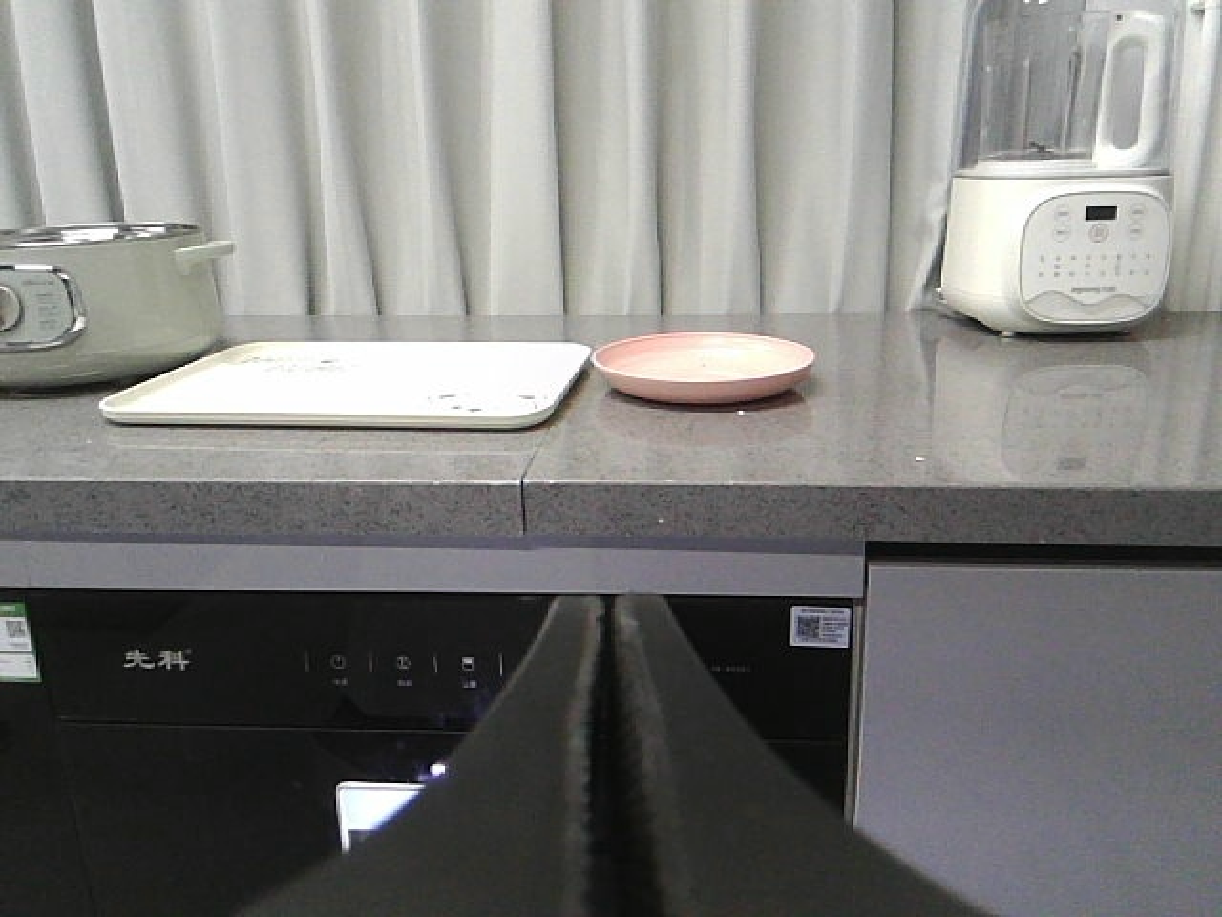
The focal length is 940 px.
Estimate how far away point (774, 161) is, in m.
1.188
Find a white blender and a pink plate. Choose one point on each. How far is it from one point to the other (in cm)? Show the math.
White blender: at (1058, 220), depth ≈ 95.6 cm
Pink plate: at (684, 358), depth ≈ 92.8 cm
Offset across the image ≈ 40.3 cm
Depth offset = 95.6 - 92.8 = 2.8 cm
Distance = √(offset across the image² + depth offset²) = √(40.3² + 2.8²) = 40.4 cm
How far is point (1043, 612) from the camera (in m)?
0.632
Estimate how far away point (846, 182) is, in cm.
117.1
